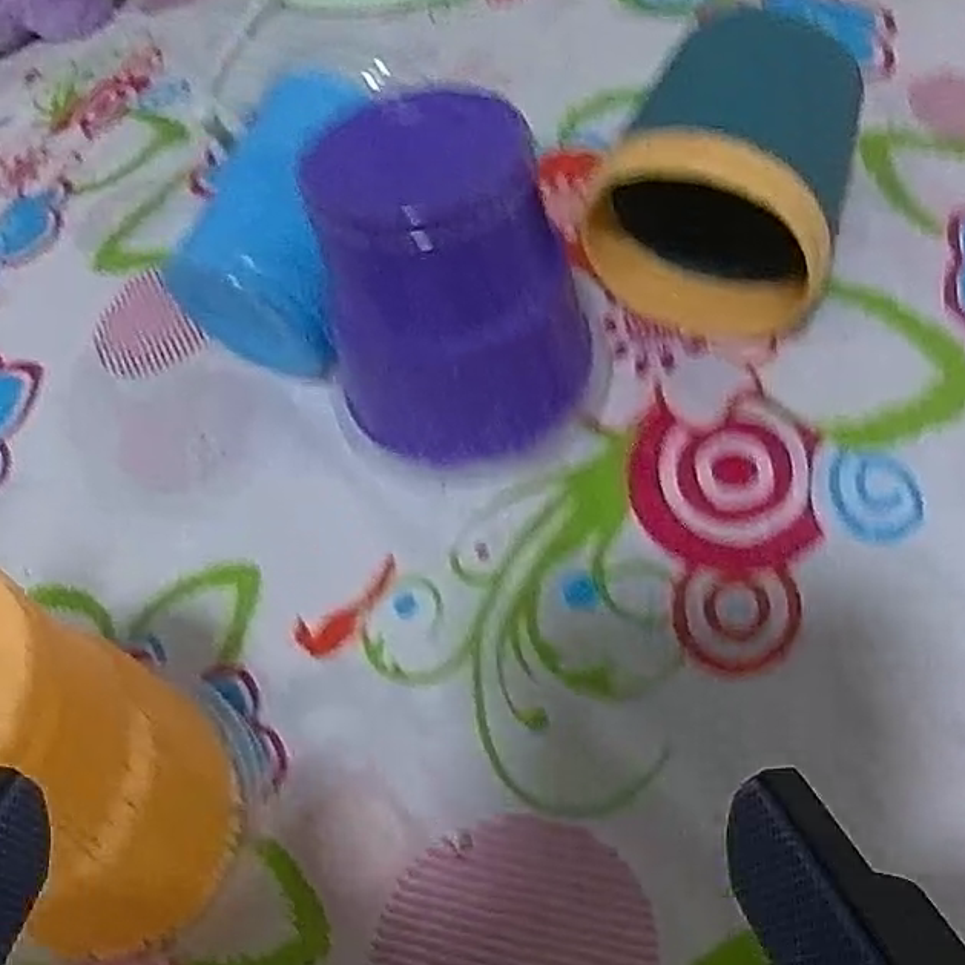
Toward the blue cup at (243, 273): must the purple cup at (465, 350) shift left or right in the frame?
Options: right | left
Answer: left
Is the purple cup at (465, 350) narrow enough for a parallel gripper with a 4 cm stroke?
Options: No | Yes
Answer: No
